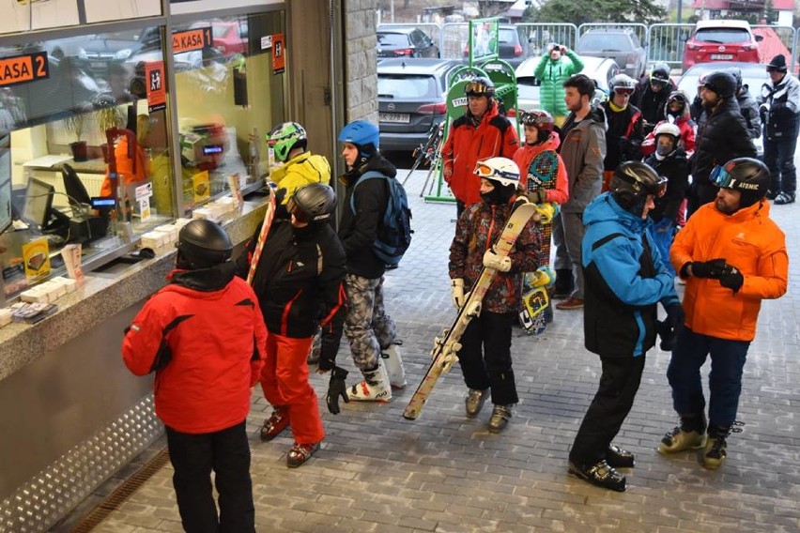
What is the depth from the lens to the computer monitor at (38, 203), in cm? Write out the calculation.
Edges: (41, 180), (33, 226)
True size across the line of sight ≈ 26.0 cm
Size in pixels = √((41 - 33)² + (226 - 180)²) = 47 px
Focal length ≈ 940 px
Depth = focal length × true size / size in pixels = 940 × 26.0 / 47 = 520.0 cm
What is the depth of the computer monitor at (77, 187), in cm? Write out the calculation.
Edges: (64, 163), (86, 212)
True size across the line of sight ≈ 31.3 cm
Size in pixels = √((86 - 64)² + (212 - 163)²) = 54 px
Depth = focal length × true size / size in pixels = 940 × 31.3 / 54 = 544.9 cm
